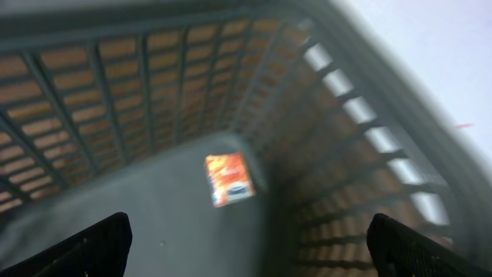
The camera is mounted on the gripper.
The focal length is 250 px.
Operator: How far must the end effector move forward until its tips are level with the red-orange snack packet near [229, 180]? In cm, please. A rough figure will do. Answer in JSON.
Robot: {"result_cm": 23}
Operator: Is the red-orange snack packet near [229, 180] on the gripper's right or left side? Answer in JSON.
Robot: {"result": "left"}
